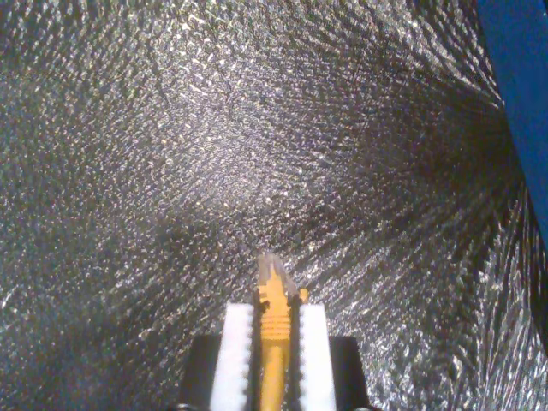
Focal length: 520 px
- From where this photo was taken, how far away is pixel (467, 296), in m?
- Approximately 0.383 m.
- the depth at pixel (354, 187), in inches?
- Approximately 15.3 in.
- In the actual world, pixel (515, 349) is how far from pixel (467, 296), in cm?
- Approximately 5.1 cm.
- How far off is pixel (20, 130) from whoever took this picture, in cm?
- Approximately 37.8 cm.
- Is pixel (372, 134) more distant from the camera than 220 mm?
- Yes.
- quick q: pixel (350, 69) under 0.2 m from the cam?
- No.
